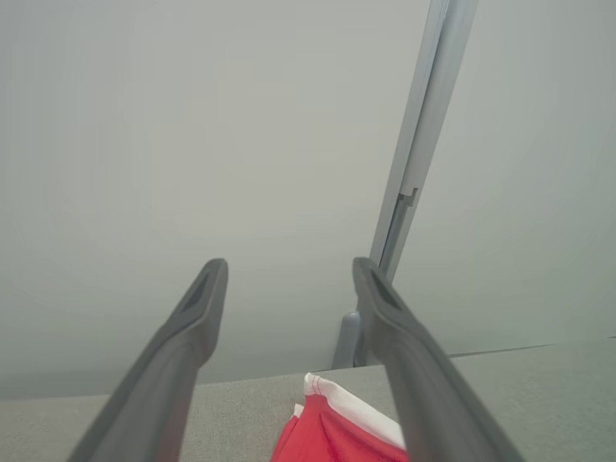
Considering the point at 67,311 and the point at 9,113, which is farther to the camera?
the point at 67,311

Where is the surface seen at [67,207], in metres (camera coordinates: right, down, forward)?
(-0.280, -0.028, 0.353)

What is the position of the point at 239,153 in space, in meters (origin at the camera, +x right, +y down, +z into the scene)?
(-0.084, -0.094, 0.385)

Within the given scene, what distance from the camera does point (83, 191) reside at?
350 millimetres

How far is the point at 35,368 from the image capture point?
1.452 ft

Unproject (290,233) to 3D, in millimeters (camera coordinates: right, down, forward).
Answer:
(-25, 4, 454)

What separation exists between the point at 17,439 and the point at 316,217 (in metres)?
0.379

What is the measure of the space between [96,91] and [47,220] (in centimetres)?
16.3

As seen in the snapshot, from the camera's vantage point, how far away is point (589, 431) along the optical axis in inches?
11.35

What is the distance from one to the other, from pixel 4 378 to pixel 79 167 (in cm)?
38.1

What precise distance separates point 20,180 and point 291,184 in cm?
30.8

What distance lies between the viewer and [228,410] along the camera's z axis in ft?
0.875

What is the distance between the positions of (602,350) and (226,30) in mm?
623

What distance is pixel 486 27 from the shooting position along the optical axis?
0.398 m

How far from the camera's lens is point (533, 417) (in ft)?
0.976

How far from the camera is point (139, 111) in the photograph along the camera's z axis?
334 mm

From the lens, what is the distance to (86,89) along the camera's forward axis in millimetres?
310

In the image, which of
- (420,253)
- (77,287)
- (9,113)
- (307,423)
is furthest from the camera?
(420,253)

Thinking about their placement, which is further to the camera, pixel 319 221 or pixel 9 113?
pixel 319 221

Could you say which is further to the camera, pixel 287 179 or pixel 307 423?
pixel 287 179

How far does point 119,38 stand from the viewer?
302 mm

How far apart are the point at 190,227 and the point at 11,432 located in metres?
0.260

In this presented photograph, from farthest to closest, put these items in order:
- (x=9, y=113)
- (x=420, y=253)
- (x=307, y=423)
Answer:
(x=420, y=253)
(x=9, y=113)
(x=307, y=423)
